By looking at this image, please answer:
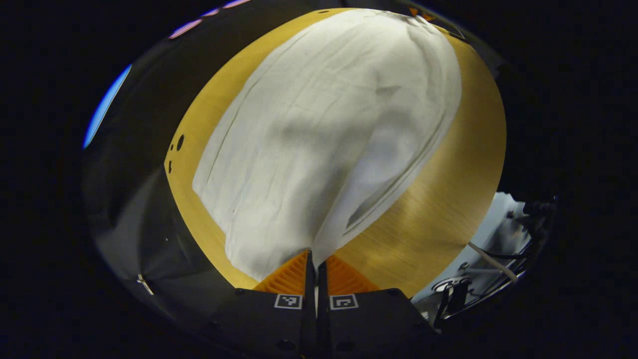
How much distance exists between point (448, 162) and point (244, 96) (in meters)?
0.299

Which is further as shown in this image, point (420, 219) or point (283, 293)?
point (420, 219)

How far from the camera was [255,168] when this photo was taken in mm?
170

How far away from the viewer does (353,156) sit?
12.9cm

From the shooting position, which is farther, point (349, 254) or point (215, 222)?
point (215, 222)

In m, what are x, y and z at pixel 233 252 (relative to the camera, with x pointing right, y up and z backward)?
(-0.114, -0.106, -0.173)

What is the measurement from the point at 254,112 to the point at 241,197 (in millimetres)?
129

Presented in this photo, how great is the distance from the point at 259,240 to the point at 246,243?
25 millimetres

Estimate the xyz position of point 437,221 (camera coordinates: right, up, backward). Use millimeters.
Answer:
(109, -41, -113)

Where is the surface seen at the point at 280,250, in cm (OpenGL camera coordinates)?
(-3.8, -7.6, -14.2)

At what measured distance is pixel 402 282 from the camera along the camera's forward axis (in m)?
0.114

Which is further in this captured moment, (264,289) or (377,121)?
(377,121)

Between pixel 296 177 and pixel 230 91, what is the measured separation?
0.280 meters

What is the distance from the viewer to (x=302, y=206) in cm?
14.2

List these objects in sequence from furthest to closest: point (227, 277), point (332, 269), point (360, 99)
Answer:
1. point (227, 277)
2. point (360, 99)
3. point (332, 269)

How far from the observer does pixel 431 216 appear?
11.6cm

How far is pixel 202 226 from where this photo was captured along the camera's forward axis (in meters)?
0.215

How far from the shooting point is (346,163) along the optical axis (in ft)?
0.431

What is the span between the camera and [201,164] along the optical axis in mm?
231

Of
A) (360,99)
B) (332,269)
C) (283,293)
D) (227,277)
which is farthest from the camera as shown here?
(227,277)

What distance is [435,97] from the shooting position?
0.101 meters

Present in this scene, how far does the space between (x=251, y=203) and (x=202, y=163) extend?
6.45 inches

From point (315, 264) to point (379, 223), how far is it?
0.068 m
